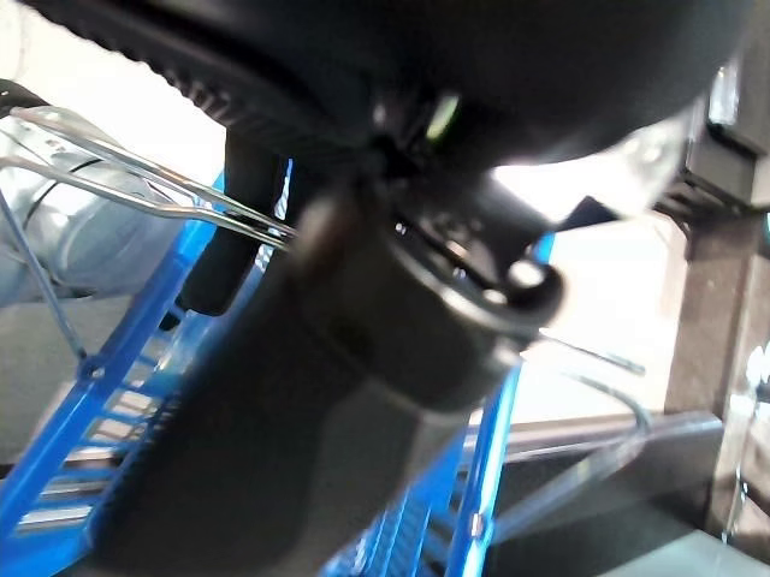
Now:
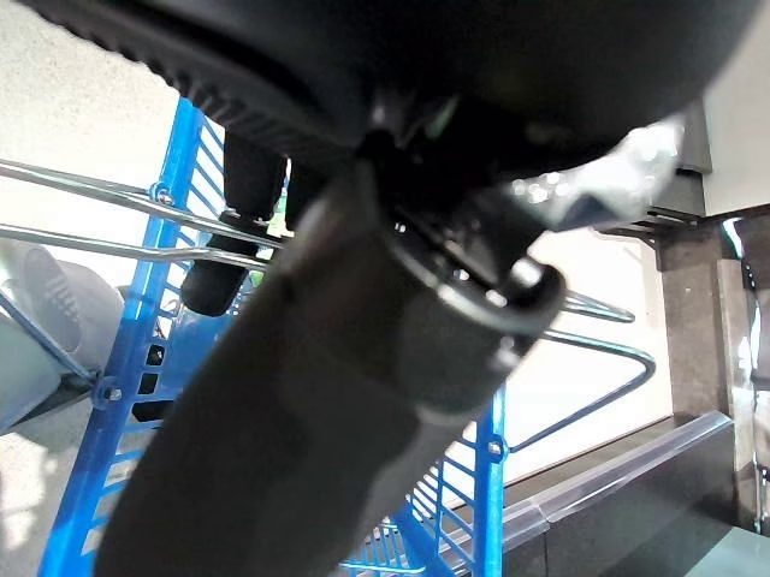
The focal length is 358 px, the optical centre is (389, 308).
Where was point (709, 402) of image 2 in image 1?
[704, 403]
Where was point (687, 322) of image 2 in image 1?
[702, 318]
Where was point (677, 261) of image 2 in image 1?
[708, 252]
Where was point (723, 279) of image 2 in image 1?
[752, 277]
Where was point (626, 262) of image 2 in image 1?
[652, 243]
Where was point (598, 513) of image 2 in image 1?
[548, 462]
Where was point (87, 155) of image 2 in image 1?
out of view
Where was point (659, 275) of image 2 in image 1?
[685, 265]
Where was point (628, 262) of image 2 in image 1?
[655, 244]
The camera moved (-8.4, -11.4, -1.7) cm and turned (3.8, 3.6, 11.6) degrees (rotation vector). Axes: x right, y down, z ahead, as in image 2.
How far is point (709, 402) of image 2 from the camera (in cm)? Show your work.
Match in image 1: (704, 403)
Lens distortion: small
With the camera's turn undone = (704, 403) rotated by (-3.8, -3.6, -11.6) degrees = (684, 362)
Shift in y = 362 - 402 = -40 px
Pixels from centre = 362 - 308 = 54 px
Depth = (focal length * move down - pixels from centre * move ahead) / shift = (358 * (-11.4) - 54 * (-1.7)) / (-40) = (-4081.2 - (-91.8)) / (-40) = -3989.4 / (-40) = 99.7 cm
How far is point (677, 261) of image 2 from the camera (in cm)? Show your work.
Match in image 1: (708, 252)
Lens distortion: small
With the camera's turn undone = (708, 252) rotated by (-3.8, -3.6, -11.6) degrees = (652, 221)
Shift in y = 221 - 261 = -40 px
Pixels from centre = 221 - 308 = -87 px
Depth = (focal length * move down - pixels from centre * move ahead) / shift = (358 * (-11.4) - (-87) * (-1.7)) / (-40) = (-4081.2 - 147.9) / (-40) = -4229.1 / (-40) = 105.7 cm
